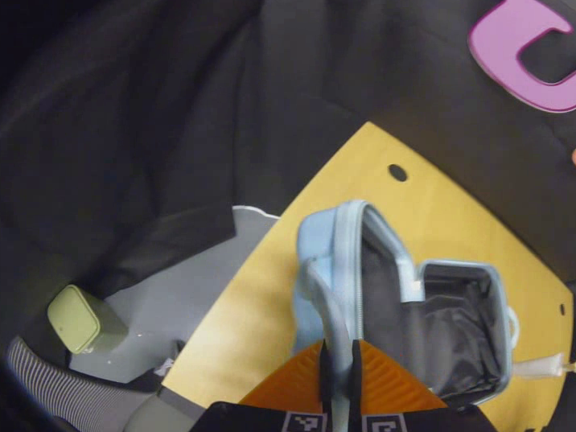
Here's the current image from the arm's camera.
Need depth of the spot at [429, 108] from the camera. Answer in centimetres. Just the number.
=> 48
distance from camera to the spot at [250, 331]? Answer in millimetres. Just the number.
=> 304
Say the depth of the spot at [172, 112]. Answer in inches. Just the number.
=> 21
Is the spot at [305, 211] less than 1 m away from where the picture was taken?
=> yes
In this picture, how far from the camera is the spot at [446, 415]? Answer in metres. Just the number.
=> 0.04
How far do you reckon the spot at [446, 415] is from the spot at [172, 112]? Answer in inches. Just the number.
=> 27
